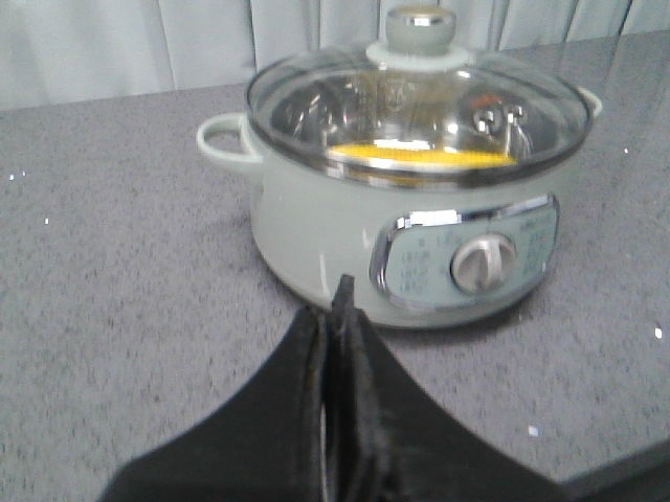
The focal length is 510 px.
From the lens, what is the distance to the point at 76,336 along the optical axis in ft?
1.22

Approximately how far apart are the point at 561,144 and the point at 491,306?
0.371 ft

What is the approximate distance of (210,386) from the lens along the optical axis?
1.098ft

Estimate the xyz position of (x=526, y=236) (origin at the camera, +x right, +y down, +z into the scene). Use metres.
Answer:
(0.114, 0.005, 0.309)

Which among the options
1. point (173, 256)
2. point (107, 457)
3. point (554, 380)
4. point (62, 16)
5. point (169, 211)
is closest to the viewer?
point (107, 457)

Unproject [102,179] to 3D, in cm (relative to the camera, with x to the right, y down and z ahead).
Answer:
(-24.5, -5.1, 54.2)

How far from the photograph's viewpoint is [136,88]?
2.369 ft

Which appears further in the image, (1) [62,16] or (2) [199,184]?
(1) [62,16]

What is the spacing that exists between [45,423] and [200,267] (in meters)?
0.16

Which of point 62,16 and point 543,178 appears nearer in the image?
point 543,178

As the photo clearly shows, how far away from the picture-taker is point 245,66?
750mm

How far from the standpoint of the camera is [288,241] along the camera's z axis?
347 mm

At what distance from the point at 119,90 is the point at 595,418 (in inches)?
26.85

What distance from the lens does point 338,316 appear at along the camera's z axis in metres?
0.12

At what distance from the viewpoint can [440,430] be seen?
0.07 m

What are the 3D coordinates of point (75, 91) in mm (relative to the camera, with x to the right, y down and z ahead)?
(-350, -184, 698)

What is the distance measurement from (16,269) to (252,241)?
19.4 centimetres

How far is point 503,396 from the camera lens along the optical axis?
0.33 metres

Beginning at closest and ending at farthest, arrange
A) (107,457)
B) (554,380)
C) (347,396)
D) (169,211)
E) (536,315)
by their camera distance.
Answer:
(347,396) < (107,457) < (554,380) < (536,315) < (169,211)

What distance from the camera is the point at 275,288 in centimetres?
40.8

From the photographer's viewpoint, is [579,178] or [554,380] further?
[579,178]

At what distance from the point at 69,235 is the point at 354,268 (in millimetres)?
289

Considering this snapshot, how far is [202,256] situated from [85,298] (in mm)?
94
